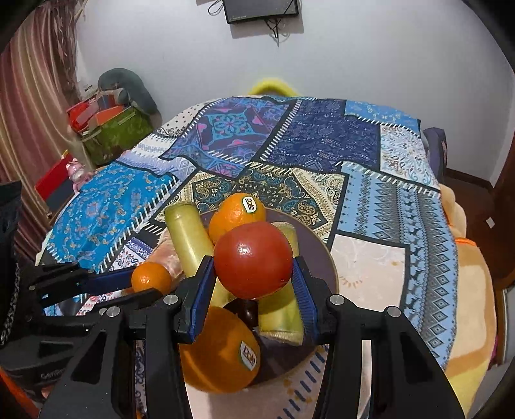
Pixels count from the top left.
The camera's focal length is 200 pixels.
Does the part of the patchwork cloth at column 342, row 166 lie within pixel columns width / 2 to width?
yes

Would turning the camera right swing it toward or away from the patchwork cloth at column 342, row 166?
toward

